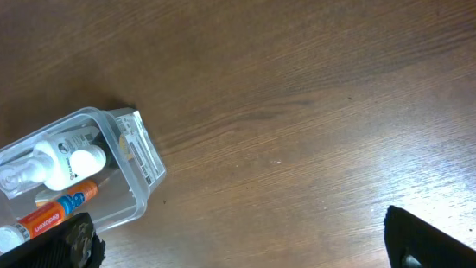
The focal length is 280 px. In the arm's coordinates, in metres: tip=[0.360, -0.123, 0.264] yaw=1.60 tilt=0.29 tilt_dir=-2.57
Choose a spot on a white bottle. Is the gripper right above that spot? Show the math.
White bottle: at (47, 168)
Going straight down, the gripper lands at: (262, 114)
Error right in the picture ≈ -0.225 m
Error up in the picture ≈ -0.049 m
Picture right, in the arm's axes = (cos(yaw), sin(yaw)) = (cos(1.60), sin(1.60)) = (-0.029, 1.000)
Picture up, in the arm's axes = (-sin(yaw), cos(yaw)) = (-1.000, -0.029)
Move = error right × picture right + error up × picture up = -0.225 × (-0.029, 1.000) + (-0.049) × (-1.000, -0.029) = (0.056, -0.224) m
Goal = tip + move = (0.360, -0.123) + (0.056, -0.224) = (0.416, -0.347) m
Distance to move = √(0.056² + (-0.224)²) = 0.231 m
Lined up (within 0.02 m)? 0.231 ≥ 0.02, so no
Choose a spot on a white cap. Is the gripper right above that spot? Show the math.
White cap: at (87, 159)
Going straight down, the gripper lands at: (262, 114)
Error right in the picture ≈ -0.171 m
Error up in the picture ≈ -0.035 m
Picture right, in the arm's axes = (cos(yaw), sin(yaw)) = (cos(1.60), sin(1.60)) = (-0.029, 1.000)
Picture up, in the arm's axes = (-sin(yaw), cos(yaw)) = (-1.000, -0.029)
Move = error right × picture right + error up × picture up = -0.171 × (-0.029, 1.000) + (-0.035) × (-1.000, -0.029) = (0.040, -0.170) m
Goal = tip + move = (0.360, -0.123) + (0.040, -0.170) = (0.400, -0.293) m
Distance to move = √(0.040² + (-0.170)²) = 0.175 m
Lined up (within 0.02 m)? 0.175 ≥ 0.02, so no
